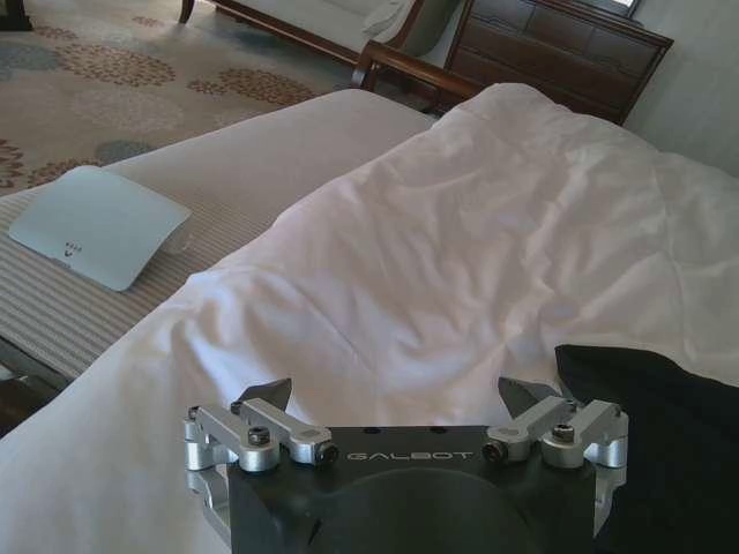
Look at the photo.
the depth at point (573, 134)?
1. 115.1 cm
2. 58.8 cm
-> 1
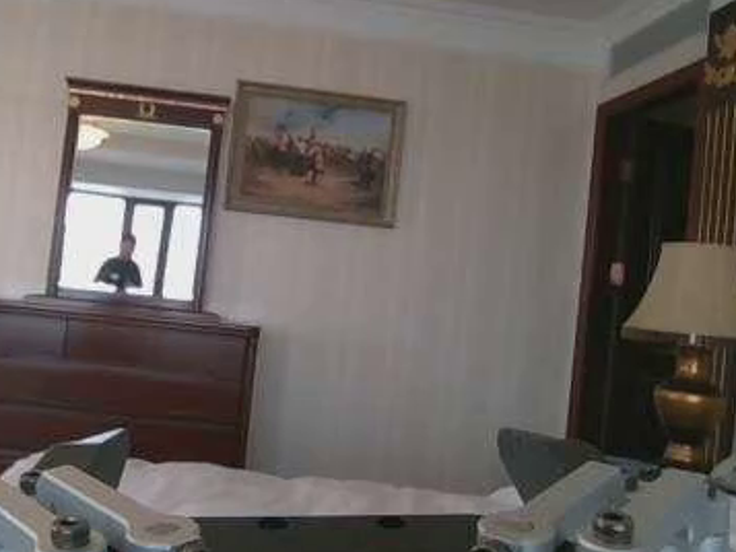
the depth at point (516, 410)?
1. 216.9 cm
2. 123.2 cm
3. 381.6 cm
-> 3
